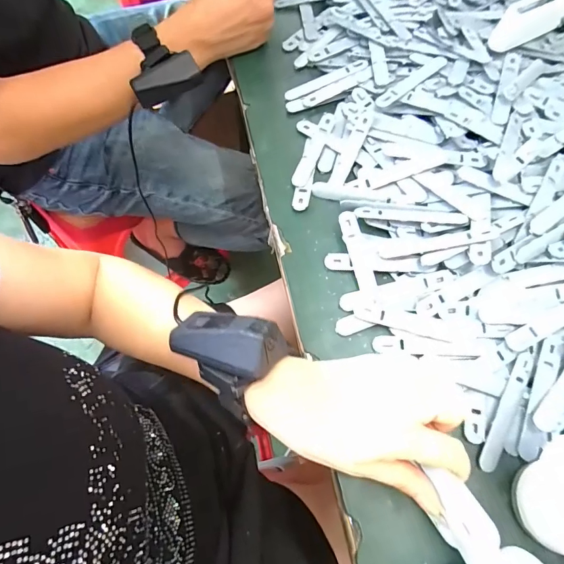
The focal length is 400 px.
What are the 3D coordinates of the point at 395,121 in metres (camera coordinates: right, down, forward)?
(0.116, -0.164, 0.418)

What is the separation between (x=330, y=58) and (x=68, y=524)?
488 mm

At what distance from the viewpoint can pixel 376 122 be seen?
1.363 feet

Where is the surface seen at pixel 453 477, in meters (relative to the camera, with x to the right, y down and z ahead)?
(0.110, 0.125, 0.262)

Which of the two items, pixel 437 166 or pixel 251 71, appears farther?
pixel 251 71

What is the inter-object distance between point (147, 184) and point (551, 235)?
1.691 feet

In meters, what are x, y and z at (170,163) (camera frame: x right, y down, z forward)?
(-0.167, -0.176, 0.594)

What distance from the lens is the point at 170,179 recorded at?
0.60 meters

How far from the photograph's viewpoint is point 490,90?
0.42m

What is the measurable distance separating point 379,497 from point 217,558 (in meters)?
0.19

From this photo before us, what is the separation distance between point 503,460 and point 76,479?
292 millimetres

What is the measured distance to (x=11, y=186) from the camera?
61.5 centimetres

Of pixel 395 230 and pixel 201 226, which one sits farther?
pixel 201 226

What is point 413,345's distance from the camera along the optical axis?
1.092ft

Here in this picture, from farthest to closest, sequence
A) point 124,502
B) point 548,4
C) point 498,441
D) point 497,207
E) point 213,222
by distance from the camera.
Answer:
point 213,222 → point 548,4 → point 497,207 → point 498,441 → point 124,502

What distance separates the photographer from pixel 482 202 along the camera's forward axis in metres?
0.37

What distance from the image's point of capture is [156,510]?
286 millimetres

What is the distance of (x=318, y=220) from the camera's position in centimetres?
38.5

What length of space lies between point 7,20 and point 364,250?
1.526ft

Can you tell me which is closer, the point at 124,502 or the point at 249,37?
the point at 124,502

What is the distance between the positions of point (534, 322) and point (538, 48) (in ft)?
1.12

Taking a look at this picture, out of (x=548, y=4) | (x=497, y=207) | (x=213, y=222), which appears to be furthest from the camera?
(x=213, y=222)

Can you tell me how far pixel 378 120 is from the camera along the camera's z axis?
41.8 centimetres
